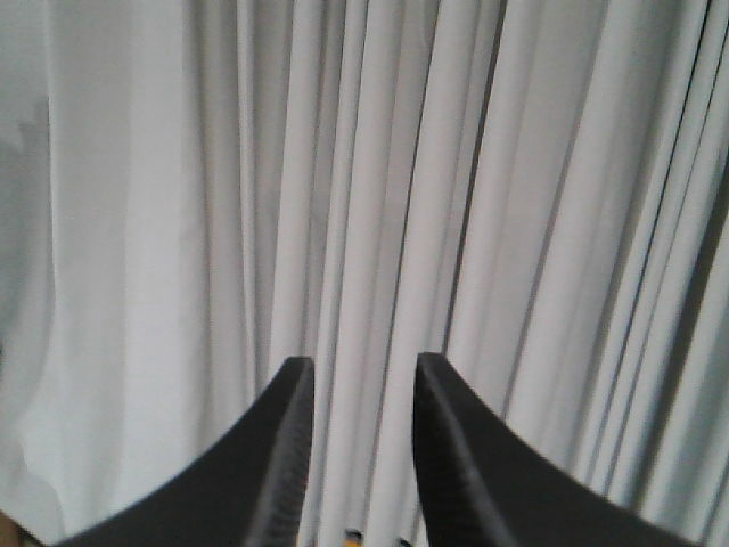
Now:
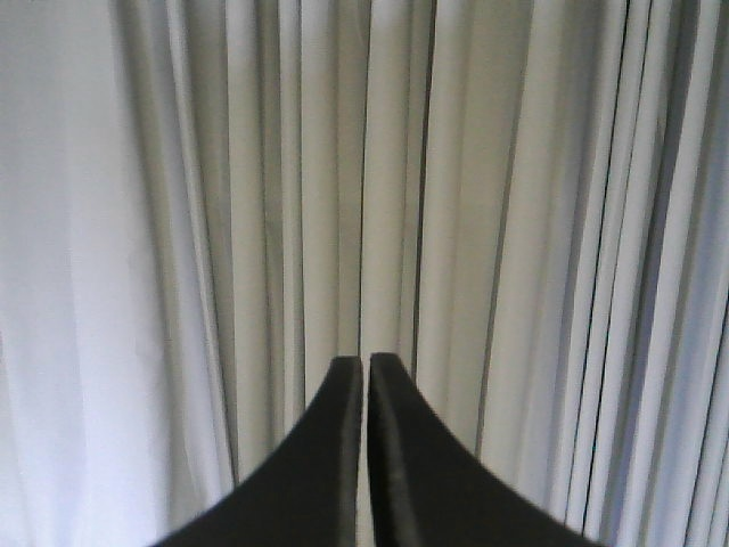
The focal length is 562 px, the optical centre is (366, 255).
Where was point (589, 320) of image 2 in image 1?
[627, 340]
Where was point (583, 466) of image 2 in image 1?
[605, 483]
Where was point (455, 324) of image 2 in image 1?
[489, 329]
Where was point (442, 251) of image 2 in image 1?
[484, 257]
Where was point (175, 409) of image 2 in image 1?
[211, 384]
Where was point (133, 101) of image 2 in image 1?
[196, 86]
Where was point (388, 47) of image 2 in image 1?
[452, 49]
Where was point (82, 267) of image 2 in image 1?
[135, 241]
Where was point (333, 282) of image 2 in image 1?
[372, 276]
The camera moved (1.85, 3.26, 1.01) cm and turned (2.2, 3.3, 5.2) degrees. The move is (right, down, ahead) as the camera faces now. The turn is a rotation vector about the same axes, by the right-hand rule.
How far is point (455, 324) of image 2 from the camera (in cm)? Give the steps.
Match in image 1: (489, 329)
Lens distortion: small
Corrected for the turn = (489, 329) rotated by (-2.2, -3.3, -5.2) degrees = (463, 340)
Shift in y = 340 - 324 = 16 px
Pixels from centre = 340 - 255 = 85 px
Depth = (focal length · move down - pixels from centre · move ahead) / shift = (562 · 3.26 - 85 · 1.01) / 16 = (1832.12 - 85.85) / 16 = 1746.27 / 16 = 109.1 cm
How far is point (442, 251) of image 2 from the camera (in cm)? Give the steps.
Match in image 1: (484, 257)
Lens distortion: small
Corrected for the turn = (484, 257) rotated by (-2.2, -3.3, -5.2) degrees = (451, 269)
Shift in y = 269 - 251 = 18 px
Pixels from centre = 269 - 255 = 14 px
Depth = (focal length · move down - pixels from centre · move ahead) / shift = (562 · 3.26 - 14 · 1.01) / 18 = (1832.12 - 14.14) / 18 = 1817.98 / 18 = 101.0 cm
